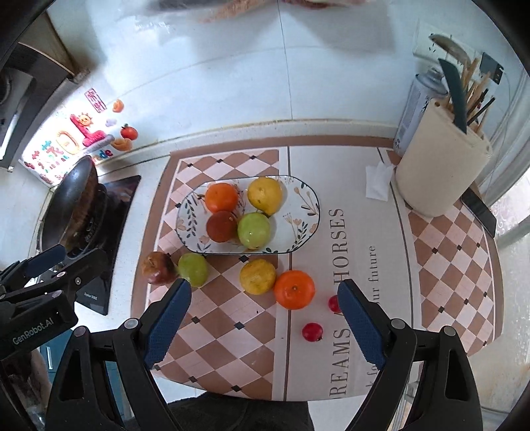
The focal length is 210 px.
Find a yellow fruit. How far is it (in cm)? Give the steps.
Position in the image: (258, 274)
Endpoints: (239, 276), (275, 276)
Apparent size = 275 − 239 = 36 px
Real size ≈ 5.5 cm
Depth = focal length × real size / apparent size = 210 × 5.5 / 36 = 32.1 cm
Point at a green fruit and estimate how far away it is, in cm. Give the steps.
Position in the image: (254, 226)
Endpoints: (253, 212), (253, 249)
Apparent size = 249 − 212 = 37 px
Real size ≈ 6.0 cm
Depth = focal length × real size / apparent size = 210 × 6.0 / 37 = 34.1 cm
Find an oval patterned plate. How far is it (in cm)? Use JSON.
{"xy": [295, 222], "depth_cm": 37.4}
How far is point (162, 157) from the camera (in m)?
0.53
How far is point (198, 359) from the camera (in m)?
0.30
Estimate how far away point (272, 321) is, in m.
0.32
